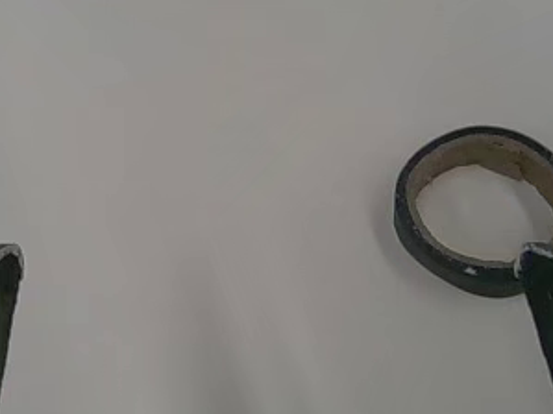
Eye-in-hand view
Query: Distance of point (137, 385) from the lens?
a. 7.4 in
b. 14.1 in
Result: a
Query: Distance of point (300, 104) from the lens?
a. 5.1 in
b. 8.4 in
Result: b
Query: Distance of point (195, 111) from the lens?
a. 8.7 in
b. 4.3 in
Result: a
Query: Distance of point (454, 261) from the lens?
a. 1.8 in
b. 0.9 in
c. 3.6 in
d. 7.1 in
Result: d
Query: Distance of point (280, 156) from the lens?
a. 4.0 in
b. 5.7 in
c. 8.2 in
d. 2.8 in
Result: c
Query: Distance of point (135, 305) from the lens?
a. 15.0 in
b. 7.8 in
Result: b
